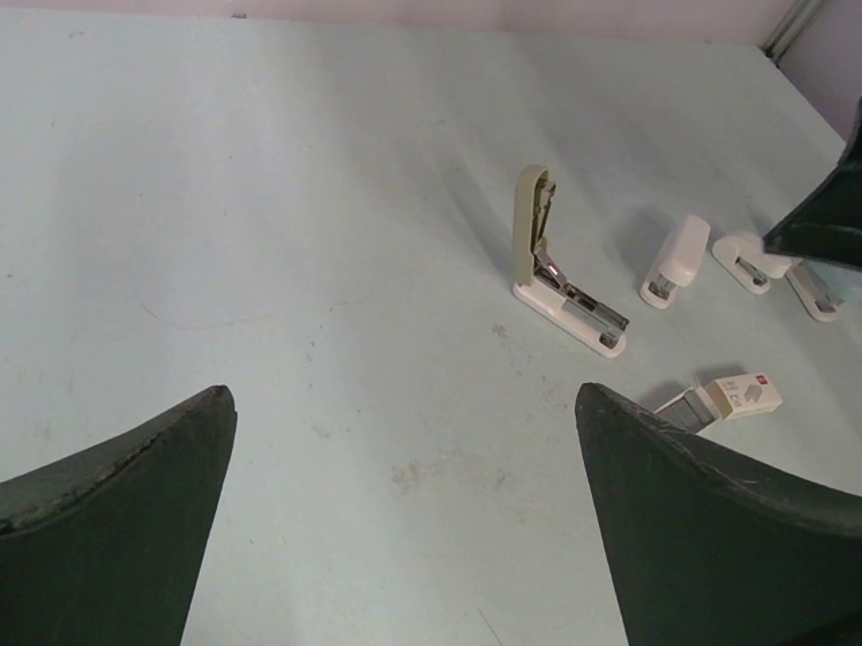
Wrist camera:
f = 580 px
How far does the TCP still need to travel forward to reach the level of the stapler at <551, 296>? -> The stapler at <551, 296>: 0.24 metres.
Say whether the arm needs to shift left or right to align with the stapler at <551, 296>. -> The stapler at <551, 296>? right.
